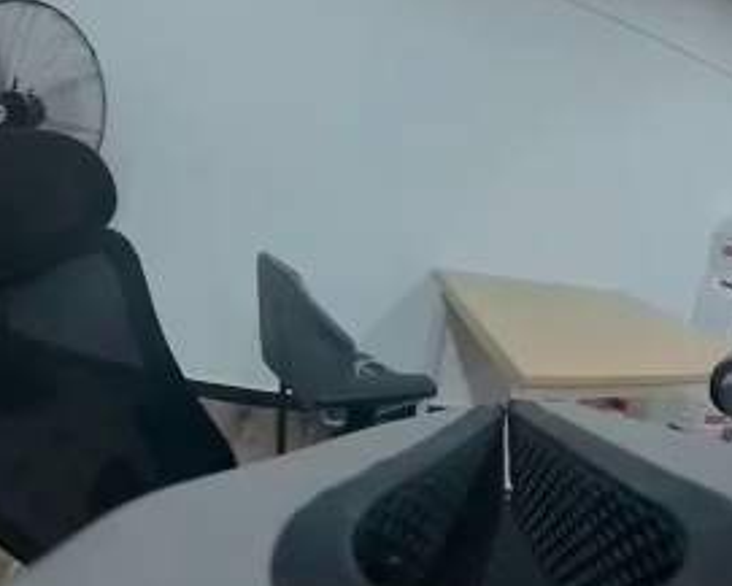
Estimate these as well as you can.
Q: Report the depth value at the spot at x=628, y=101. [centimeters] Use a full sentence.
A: From where the picture was taken, the spot at x=628, y=101 is about 154 cm away.
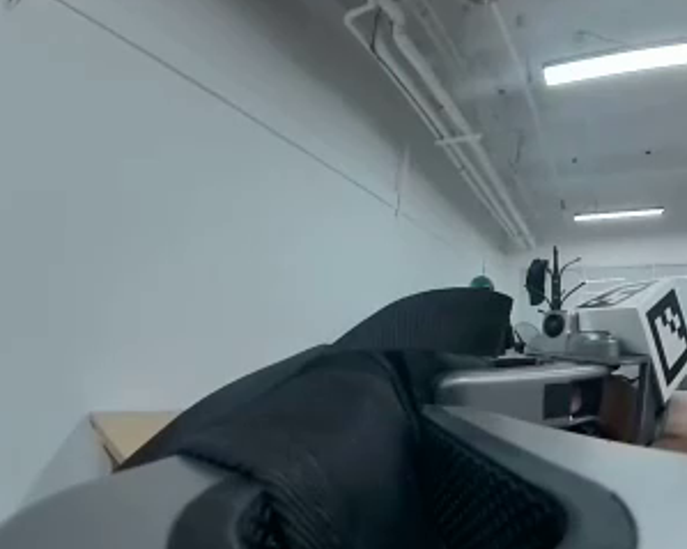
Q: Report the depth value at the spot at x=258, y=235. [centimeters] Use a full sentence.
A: From where the picture was taken, the spot at x=258, y=235 is about 169 cm away.
